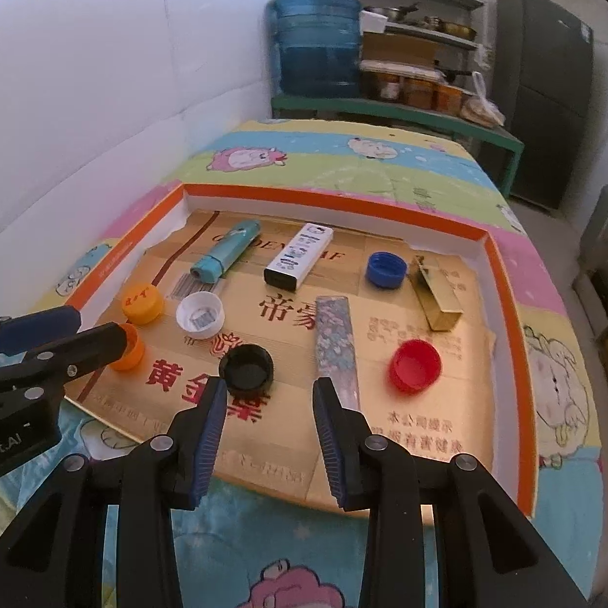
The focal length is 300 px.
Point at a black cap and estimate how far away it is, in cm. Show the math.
Pixel: (246, 369)
Edge pixels: (218, 371), (273, 371)
Apparent size = 273 - 218 = 55 px
Physical size ≈ 3.0 cm
Depth = focal length × physical size / apparent size = 300 × 3.0 / 55 = 16.4 cm
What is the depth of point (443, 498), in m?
0.060
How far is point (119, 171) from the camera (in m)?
0.316
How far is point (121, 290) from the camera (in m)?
0.223
